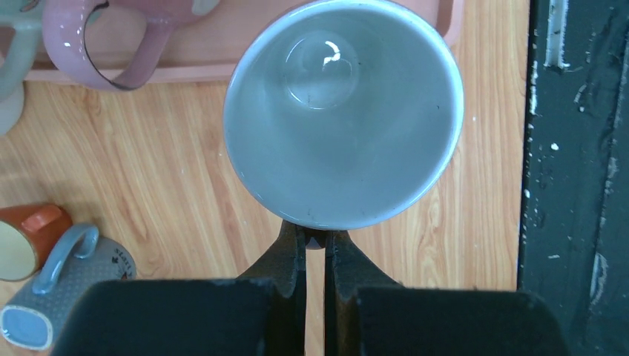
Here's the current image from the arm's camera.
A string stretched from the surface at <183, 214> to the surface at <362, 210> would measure 25.3cm.
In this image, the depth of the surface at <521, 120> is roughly 25.8cm.
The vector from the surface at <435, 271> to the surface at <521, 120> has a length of 15.6cm.
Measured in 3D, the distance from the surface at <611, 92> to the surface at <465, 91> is 10.8cm.
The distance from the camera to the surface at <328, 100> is 13.1cm.
